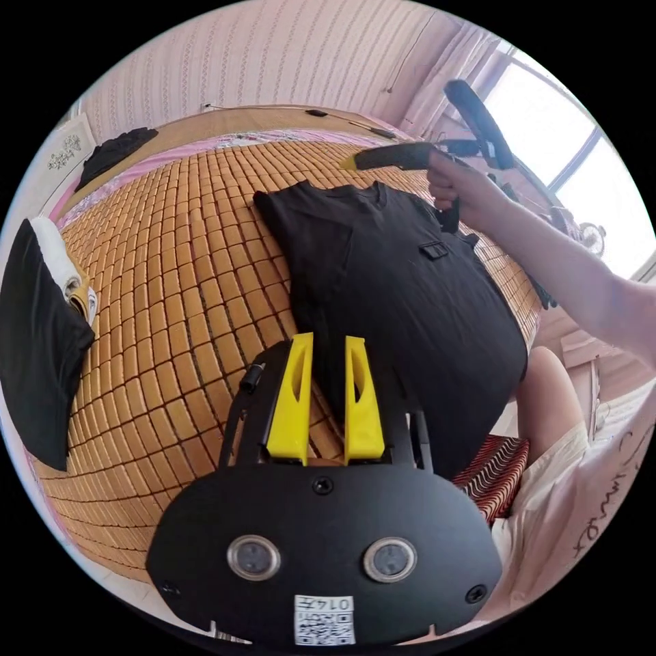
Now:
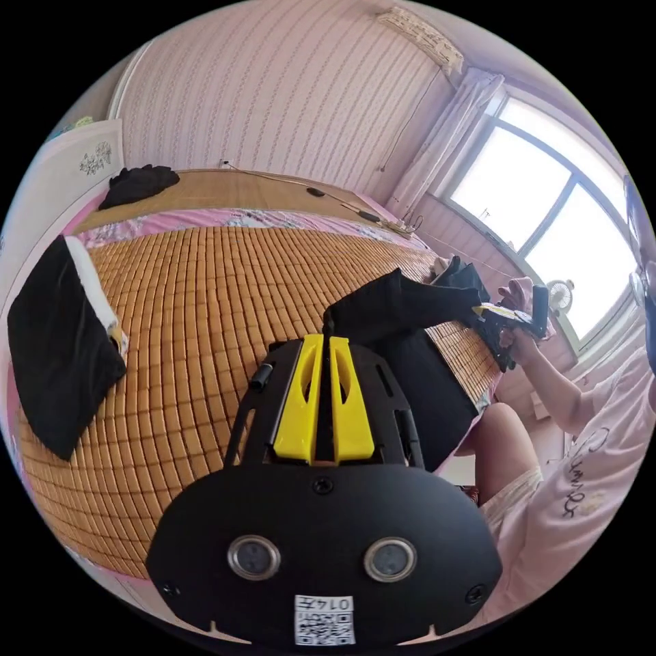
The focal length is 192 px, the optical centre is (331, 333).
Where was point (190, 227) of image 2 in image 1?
[171, 161]
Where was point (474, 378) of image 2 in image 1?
[524, 311]
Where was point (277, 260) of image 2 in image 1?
[279, 168]
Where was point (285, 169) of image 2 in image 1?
[277, 99]
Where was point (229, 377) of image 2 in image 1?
[222, 314]
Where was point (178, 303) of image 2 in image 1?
[153, 234]
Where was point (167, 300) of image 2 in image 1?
[142, 235]
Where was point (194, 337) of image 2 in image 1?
[173, 269]
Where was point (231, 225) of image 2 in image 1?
[219, 148]
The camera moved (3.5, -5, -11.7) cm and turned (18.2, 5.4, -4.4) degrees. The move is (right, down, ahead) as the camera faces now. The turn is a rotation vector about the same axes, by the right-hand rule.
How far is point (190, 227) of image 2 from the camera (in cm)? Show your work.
In image 1: (171, 161)
Lens distortion: too large to triangulate
Depth ≈ 51.8 cm
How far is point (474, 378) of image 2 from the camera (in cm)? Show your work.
In image 1: (524, 311)
Lens distortion: too large to triangulate
Depth ≈ 59.0 cm
